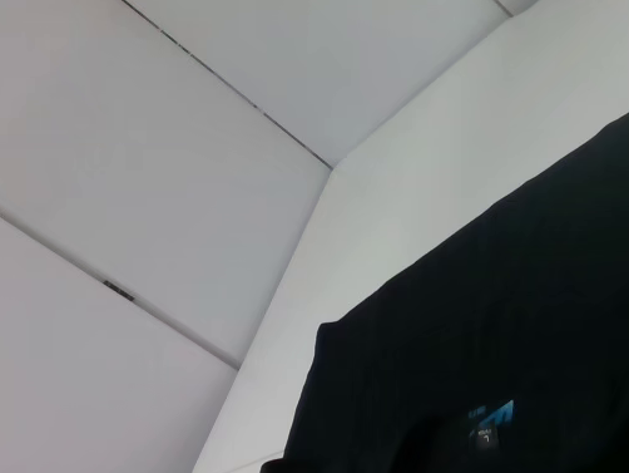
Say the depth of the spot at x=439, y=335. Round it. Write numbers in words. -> Twenty-three inches.
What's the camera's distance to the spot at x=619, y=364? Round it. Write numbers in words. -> Sixteen inches.
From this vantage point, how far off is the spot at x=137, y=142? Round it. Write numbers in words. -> Forty inches.
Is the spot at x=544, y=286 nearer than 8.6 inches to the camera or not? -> No.
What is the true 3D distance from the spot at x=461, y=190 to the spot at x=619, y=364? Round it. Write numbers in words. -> Fourteen inches.
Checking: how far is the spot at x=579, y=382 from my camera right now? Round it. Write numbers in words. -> Seventeen inches.
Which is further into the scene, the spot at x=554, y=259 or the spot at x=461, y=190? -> The spot at x=461, y=190.
